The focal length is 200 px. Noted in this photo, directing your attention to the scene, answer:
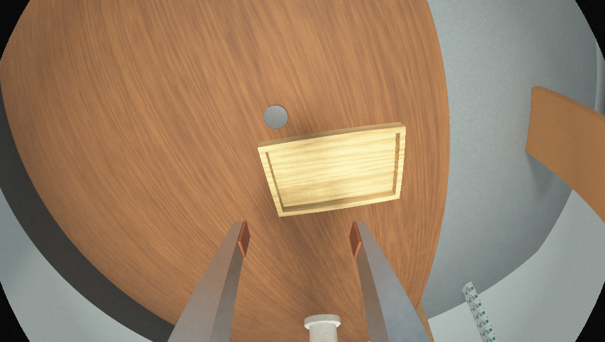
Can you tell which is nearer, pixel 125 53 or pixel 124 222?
pixel 125 53

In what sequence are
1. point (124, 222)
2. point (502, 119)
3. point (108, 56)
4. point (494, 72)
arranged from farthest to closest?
point (502, 119) > point (494, 72) > point (124, 222) > point (108, 56)

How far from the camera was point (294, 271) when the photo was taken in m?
0.275

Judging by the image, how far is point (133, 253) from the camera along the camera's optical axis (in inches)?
11.21

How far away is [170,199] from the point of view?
207mm

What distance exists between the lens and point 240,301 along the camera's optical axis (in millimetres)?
346

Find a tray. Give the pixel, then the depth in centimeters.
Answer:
[334,168], 18.2 centimeters

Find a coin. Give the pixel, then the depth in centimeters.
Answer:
[275, 116], 15.8 centimeters

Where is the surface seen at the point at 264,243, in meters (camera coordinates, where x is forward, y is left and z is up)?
(0.240, 0.049, -0.092)

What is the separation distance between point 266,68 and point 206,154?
0.321 feet

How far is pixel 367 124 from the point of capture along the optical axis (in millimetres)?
164

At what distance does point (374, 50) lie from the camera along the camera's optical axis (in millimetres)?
132

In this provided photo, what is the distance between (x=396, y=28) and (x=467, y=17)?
0.994 m

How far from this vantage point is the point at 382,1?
0.358 feet

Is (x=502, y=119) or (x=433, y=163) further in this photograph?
(x=502, y=119)

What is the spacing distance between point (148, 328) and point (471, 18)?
2.023m

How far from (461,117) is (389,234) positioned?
0.937 meters

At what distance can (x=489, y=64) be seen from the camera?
60.0 cm

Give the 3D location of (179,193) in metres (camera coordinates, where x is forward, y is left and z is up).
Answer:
(0.202, 0.143, -0.026)
